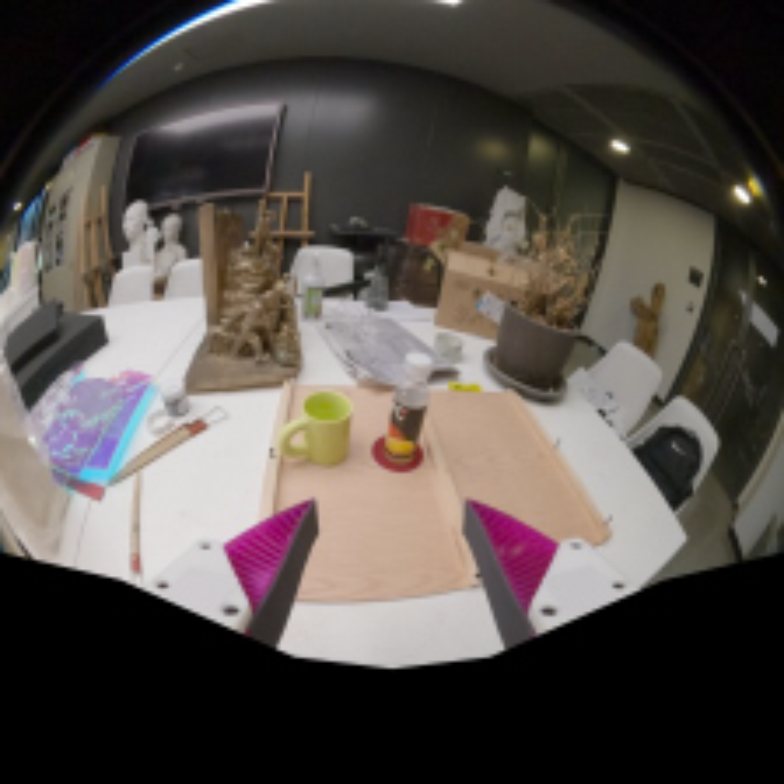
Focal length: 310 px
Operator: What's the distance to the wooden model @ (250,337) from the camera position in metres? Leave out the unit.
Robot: 0.609
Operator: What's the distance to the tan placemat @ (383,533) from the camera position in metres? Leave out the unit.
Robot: 0.392
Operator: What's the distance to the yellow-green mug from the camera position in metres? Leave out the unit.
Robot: 0.425
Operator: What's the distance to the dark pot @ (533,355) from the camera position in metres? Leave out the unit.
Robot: 0.713
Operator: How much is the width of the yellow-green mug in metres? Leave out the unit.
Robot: 0.088
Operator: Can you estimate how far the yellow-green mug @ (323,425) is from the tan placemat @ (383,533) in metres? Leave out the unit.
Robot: 0.175
